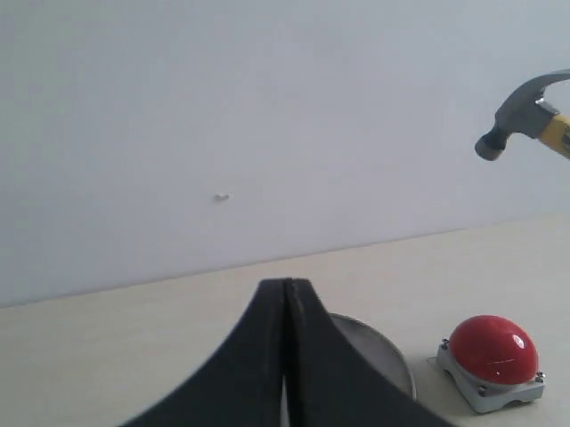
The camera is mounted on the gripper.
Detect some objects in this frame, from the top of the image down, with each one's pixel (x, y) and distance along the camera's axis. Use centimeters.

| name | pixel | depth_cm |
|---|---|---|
| red push button | [492, 349] | 46.8 |
| gray round plate | [382, 354] | 52.3 |

